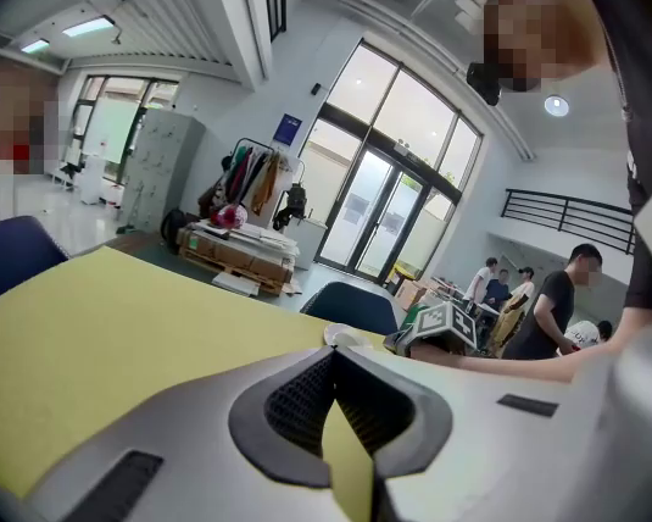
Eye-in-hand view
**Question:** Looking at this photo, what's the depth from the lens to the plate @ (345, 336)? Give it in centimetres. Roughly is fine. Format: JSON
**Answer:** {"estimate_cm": 51}

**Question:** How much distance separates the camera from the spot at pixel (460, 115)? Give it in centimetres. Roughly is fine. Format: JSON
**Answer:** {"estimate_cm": 290}

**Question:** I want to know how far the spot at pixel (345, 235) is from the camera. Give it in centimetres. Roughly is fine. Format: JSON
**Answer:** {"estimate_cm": 347}

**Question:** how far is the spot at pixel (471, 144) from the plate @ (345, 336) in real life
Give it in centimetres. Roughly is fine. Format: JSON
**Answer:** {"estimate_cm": 522}

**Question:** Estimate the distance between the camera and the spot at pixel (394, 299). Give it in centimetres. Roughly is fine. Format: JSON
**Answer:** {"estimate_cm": 341}

